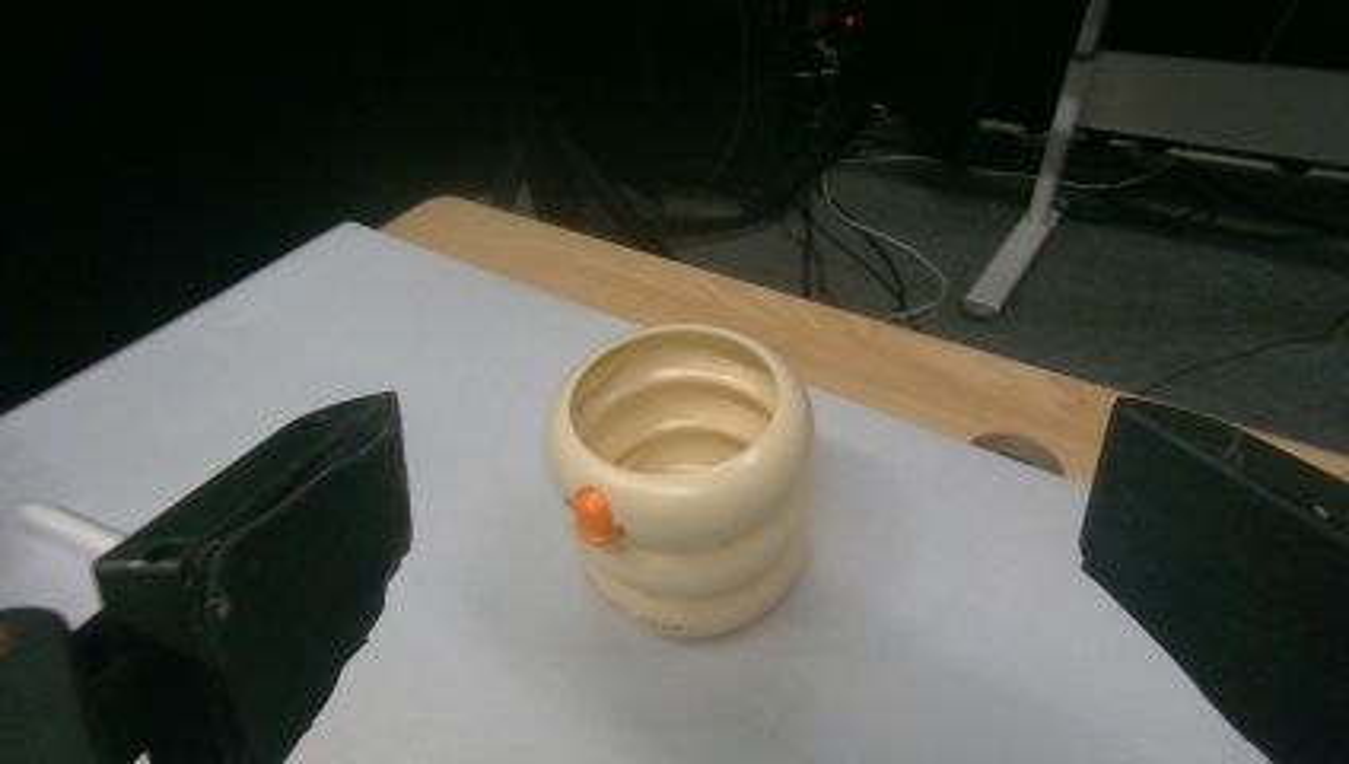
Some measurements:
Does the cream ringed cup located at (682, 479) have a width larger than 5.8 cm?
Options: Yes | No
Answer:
Yes
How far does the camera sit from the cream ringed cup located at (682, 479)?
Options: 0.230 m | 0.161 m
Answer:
0.230 m
